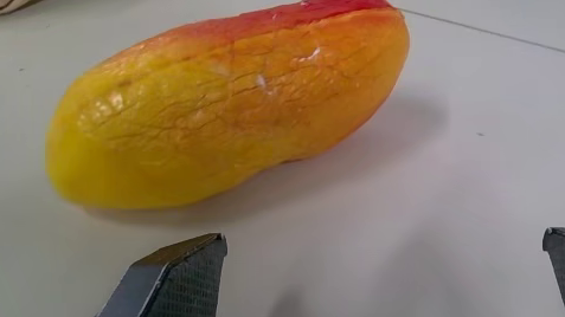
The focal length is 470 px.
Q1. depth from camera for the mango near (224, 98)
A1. 4.6 inches

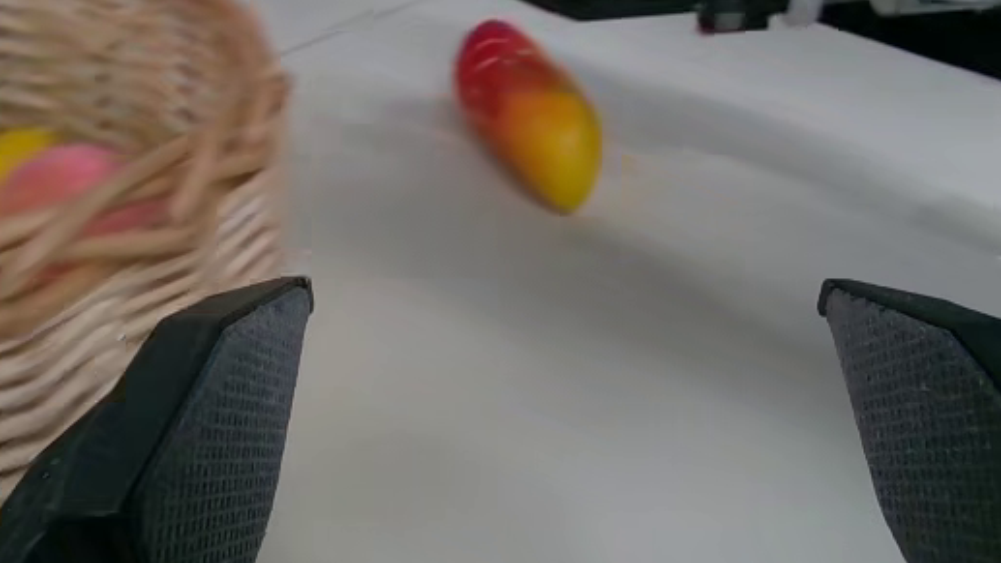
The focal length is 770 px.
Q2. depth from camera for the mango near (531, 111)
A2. 12.8 inches

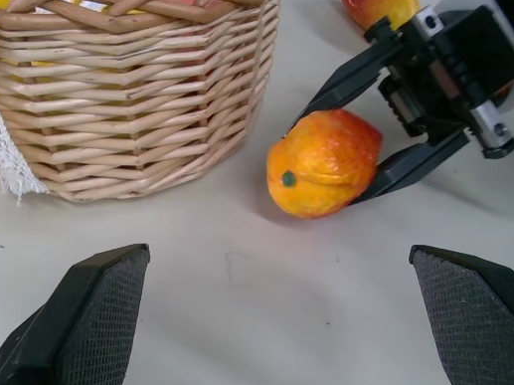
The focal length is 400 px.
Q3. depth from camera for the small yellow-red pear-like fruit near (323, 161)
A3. 6.5 inches

